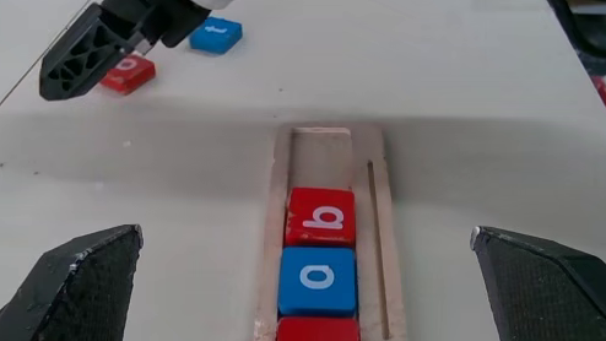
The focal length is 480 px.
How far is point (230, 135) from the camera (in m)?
0.282
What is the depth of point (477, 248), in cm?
10.0
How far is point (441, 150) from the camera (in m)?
0.266
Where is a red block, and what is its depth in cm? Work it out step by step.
Position in the image: (130, 72)
Edges: (108, 88), (150, 60)
Size in the image = √((150 − 108)² + (88 − 60)²) = 50 px
Real size ≈ 3.4 cm
Depth = focal length × real size ÷ size in the image = 480 × 3.4 ÷ 50 = 32.6 cm
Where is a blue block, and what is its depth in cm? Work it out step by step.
Position in the image: (216, 34)
Edges: (201, 52), (231, 21)
Size in the image = √((231 − 201)² + (52 − 21)²) = 43 px
Real size ≈ 3.3 cm
Depth = focal length × real size ÷ size in the image = 480 × 3.3 ÷ 43 = 36.8 cm
